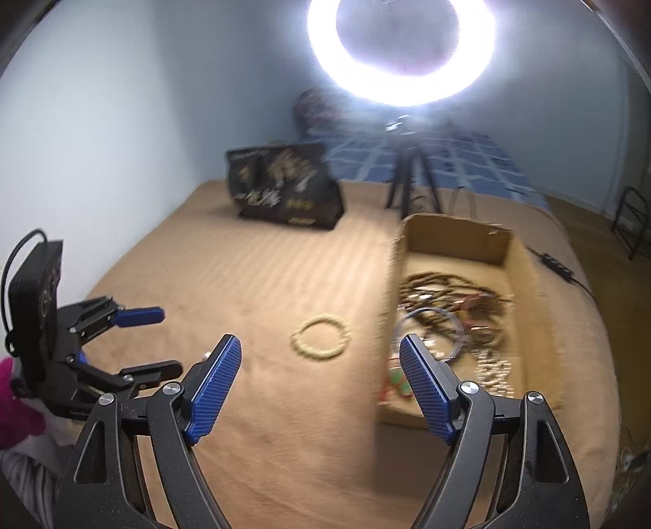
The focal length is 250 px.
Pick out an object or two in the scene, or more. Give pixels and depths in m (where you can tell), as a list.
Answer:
- jewelry-filled box (528, 261): 0.227 m
- bead bracelet (320, 339)

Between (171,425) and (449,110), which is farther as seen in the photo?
(449,110)

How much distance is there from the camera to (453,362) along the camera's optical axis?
0.21 m

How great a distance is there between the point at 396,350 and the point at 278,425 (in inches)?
5.46

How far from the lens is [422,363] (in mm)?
89

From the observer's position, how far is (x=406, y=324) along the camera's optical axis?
0.26 m

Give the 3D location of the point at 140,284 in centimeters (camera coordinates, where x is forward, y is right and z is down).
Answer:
(38.8, -34.2, 2.7)

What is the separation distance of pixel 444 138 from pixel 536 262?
2.896ft

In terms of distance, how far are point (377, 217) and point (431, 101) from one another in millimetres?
234

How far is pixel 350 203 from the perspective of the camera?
0.50 m

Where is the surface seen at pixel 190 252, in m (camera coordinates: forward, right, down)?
(0.441, -0.254, -0.034)

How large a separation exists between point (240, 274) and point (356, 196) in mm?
296

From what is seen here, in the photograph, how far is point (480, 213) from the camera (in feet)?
1.38

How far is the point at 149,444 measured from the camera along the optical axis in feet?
0.59

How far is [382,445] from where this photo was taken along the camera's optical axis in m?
0.17

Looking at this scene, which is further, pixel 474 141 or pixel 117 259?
pixel 474 141

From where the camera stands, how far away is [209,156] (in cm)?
69.1

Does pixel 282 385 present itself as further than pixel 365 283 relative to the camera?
No
